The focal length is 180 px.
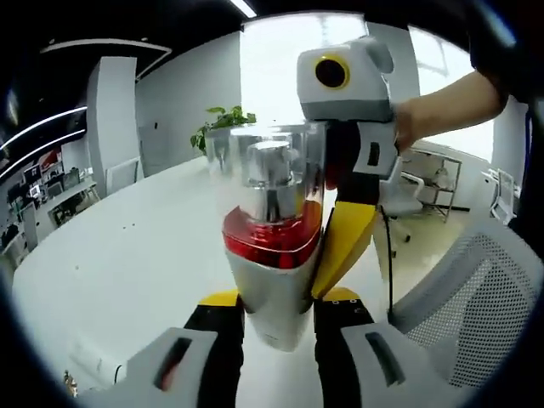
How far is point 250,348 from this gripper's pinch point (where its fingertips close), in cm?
11.1

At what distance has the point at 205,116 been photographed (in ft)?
7.674

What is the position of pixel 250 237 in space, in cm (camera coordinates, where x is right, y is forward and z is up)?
(-1.0, 6.8, -1.3)

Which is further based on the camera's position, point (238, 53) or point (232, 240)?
point (238, 53)

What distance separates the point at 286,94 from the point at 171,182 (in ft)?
6.412

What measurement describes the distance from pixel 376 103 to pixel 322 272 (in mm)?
115

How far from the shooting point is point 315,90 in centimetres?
11.7

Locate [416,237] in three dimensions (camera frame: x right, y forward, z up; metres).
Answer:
(1.459, 1.420, -0.354)

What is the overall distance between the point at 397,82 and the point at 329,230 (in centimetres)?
257.4

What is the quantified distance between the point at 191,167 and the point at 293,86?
1.764 m

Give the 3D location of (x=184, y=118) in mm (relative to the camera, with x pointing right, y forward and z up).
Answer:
(-1499, 2410, 1378)

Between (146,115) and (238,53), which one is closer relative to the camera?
(238,53)

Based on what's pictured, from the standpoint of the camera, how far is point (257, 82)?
204.5cm

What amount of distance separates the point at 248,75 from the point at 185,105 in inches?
44.67

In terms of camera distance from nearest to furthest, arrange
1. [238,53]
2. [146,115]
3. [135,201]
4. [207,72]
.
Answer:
[135,201] → [238,53] → [207,72] → [146,115]

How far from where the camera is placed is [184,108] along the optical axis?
2.342 metres

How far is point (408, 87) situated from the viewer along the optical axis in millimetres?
1462

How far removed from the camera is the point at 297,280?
73mm

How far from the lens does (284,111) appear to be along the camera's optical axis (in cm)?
215.7

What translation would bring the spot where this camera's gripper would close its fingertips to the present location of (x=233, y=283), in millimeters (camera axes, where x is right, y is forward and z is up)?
(-60, 113, -65)

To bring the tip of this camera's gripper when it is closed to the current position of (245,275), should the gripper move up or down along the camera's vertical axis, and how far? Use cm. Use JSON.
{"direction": "up", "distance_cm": 1.9}

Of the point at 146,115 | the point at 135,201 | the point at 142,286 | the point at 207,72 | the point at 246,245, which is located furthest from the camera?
the point at 146,115

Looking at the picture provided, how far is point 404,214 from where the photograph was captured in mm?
1145

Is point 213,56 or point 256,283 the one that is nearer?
point 256,283

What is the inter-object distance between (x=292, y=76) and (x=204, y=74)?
136.6 centimetres

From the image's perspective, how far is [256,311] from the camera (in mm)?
85

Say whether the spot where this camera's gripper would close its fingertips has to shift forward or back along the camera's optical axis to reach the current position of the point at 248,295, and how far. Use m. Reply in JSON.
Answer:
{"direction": "back", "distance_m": 0.043}
